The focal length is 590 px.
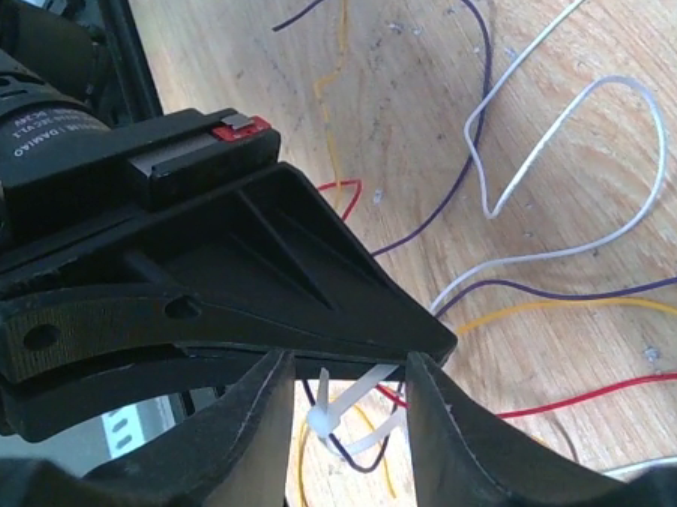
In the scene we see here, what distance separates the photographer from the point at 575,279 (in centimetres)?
21.3

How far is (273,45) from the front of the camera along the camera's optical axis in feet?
1.090

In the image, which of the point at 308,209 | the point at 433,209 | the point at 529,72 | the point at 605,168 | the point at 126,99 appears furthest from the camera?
the point at 126,99

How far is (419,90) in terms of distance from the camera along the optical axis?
26.8 cm

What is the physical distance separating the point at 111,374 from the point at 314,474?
15.1 centimetres

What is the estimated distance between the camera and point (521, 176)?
232mm

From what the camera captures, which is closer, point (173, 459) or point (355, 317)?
point (173, 459)

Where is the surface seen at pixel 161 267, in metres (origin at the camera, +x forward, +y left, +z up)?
(0.162, 0.048, -0.004)

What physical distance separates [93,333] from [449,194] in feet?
0.514

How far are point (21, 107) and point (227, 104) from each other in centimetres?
18.1

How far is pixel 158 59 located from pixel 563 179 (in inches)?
11.41

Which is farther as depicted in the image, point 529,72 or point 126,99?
point 126,99

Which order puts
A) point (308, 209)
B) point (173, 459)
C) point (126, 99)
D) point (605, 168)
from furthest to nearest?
1. point (126, 99)
2. point (605, 168)
3. point (308, 209)
4. point (173, 459)

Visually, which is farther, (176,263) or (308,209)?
(308,209)

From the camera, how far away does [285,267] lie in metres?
0.175

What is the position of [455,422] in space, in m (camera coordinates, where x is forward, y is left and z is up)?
(0.093, -0.019, -0.027)

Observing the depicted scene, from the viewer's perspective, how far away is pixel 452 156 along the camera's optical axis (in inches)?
9.97

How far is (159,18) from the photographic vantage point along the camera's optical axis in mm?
406

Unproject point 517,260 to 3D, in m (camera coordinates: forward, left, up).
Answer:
(0.228, -0.070, -0.003)

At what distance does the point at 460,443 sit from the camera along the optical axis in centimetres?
8.4

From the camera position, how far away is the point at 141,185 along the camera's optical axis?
0.159m

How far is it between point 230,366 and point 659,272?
146 mm

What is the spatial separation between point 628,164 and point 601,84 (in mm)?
33
